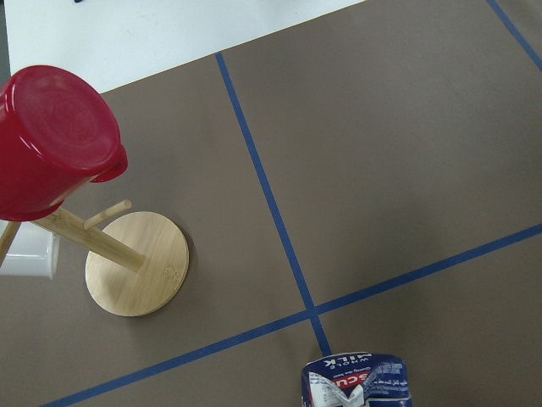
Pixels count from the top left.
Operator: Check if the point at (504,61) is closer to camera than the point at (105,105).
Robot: nope
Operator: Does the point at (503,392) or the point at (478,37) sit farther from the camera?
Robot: the point at (478,37)
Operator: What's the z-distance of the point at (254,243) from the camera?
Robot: 46.6 cm
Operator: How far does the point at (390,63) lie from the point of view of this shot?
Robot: 54.1 cm
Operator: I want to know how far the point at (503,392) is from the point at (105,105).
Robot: 44.8 cm
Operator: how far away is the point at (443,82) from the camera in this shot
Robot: 52.5 cm
